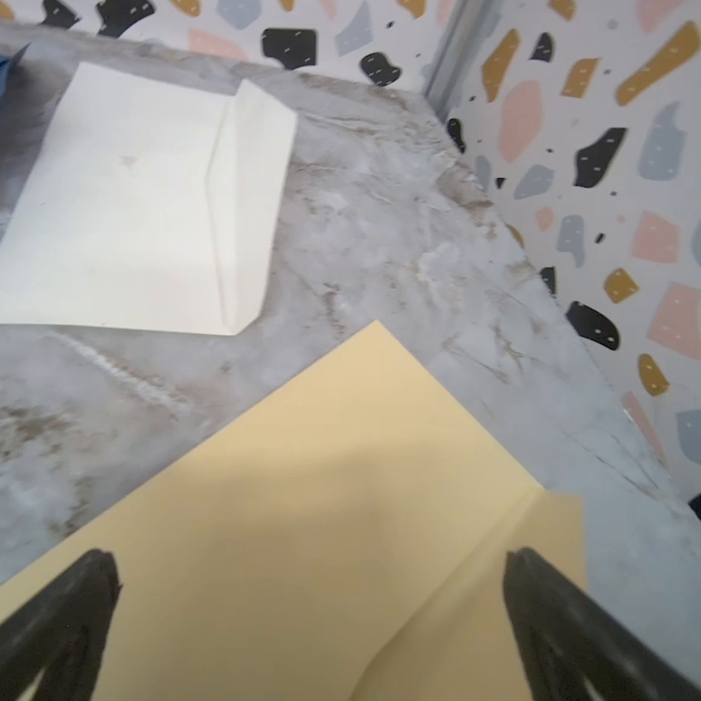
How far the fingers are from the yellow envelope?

I'd put it at 5.6 cm.

